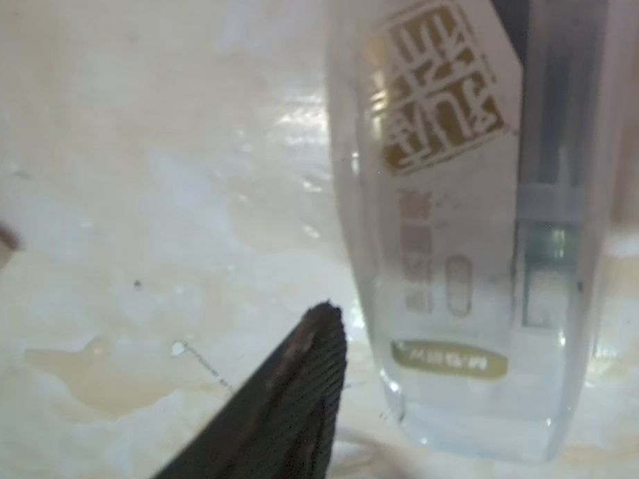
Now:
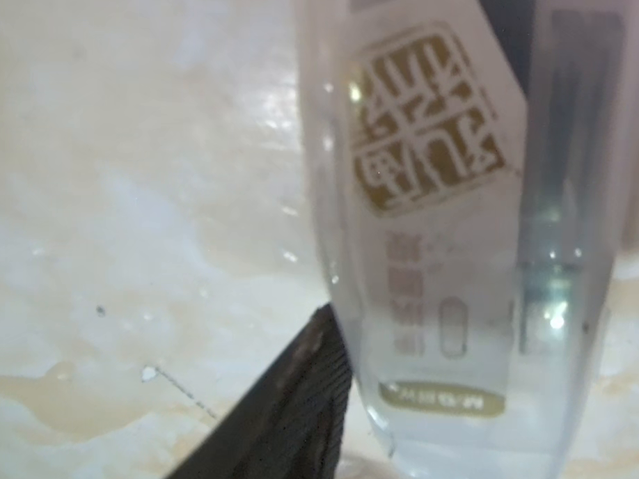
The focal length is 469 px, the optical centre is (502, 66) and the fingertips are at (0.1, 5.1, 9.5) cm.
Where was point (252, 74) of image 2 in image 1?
[284, 58]
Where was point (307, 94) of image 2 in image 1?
[333, 64]
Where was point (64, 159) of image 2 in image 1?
[116, 137]
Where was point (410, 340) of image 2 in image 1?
[419, 297]
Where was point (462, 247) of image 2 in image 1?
[467, 204]
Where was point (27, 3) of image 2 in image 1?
out of view
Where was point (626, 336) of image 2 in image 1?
[625, 316]
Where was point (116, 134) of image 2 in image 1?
[163, 113]
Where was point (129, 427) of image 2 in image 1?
[156, 405]
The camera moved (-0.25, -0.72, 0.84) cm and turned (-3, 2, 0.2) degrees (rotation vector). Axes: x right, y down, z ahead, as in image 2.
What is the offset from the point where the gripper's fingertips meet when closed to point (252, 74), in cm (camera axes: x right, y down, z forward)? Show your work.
Match in image 1: (284, 58)
Lens distortion: small
Without the rotation = (284, 58) rotated by (3, -2, -0.2) degrees = (263, 34)
Disparity in y = 34 - 74 = -40 px
Pixels from centre = 34 - 66 = -32 px
Depth = (focal length * move down - pixels from centre * move ahead) / disparity = (469 * (-0.72) - (-32) * 0.84) / (-40) = (-337.68 - (-26.88)) / (-40) = -310.8 / (-40) = 7.8 cm
Right of the camera = (x - centre x) * depth / focal length = (252 - 502) * 7.8 / 469 = -4.2 cm
Down from the camera = (y - centre y) * depth / focal length = (74 - 66) * 7.8 / 469 = 0.1 cm
From the fingertips = (right, down, depth) - fingertips = (-4.2, 0.1, 7.8) - (0.1, 5.1, 9.5) = (-4.3, -5.0, -1.7) cm
Between the fingers? no
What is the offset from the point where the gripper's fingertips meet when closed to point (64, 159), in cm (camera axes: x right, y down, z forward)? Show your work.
Match in image 1: (116, 137)
Lens distortion: small
Without the rotation = (116, 137) rotated by (3, -2, -0.2) degrees = (91, 115)
Disparity in y = 115 - 159 = -44 px
Pixels from centre = 115 - 66 = 49 px
Depth = (focal length * move down - pixels from centre * move ahead) / disparity = (469 * (-0.72) - 49 * 0.84) / (-44) = (-337.68 - 41.16) / (-44) = -378.84 / (-44) = 8.6 cm
Right of the camera = (x - centre x) * depth / focal length = (64 - 502) * 8.6 / 469 = -8.0 cm
Down from the camera = (y - centre y) * depth / focal length = (159 - 66) * 8.6 / 469 = 1.7 cm
From the fingertips = (right, down, depth) - fingertips = (-8.0, 1.7, 8.6) - (0.1, 5.1, 9.5) = (-8.1, -3.4, -0.9) cm
Between the fingers? no
